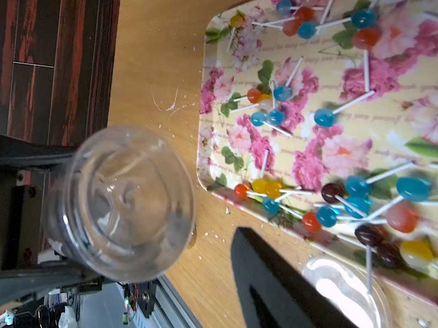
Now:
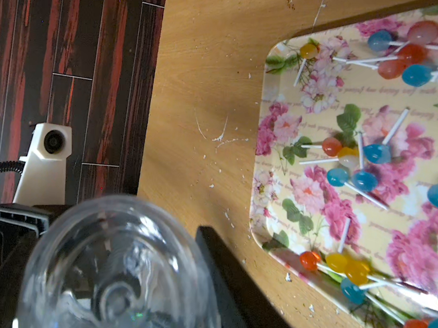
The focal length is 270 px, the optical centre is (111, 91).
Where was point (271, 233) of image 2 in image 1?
[213, 177]
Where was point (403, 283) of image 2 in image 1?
[302, 189]
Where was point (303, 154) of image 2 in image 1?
[235, 107]
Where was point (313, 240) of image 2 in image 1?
[244, 175]
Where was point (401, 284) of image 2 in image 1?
[301, 190]
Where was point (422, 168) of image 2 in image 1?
[312, 100]
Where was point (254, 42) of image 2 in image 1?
[197, 19]
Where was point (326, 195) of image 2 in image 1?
[252, 136]
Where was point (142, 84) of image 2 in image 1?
[102, 69]
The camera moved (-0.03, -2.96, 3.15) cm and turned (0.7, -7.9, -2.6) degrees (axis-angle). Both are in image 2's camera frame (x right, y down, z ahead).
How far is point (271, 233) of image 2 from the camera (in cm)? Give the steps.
Same point in image 1: (213, 177)
Lens distortion: small, but non-square pixels can throw off triangulation
Depth: about 29.7 cm
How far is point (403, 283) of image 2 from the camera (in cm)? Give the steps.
Same point in image 1: (302, 189)
Lens distortion: small, but non-square pixels can throw off triangulation
Depth: about 18.4 cm
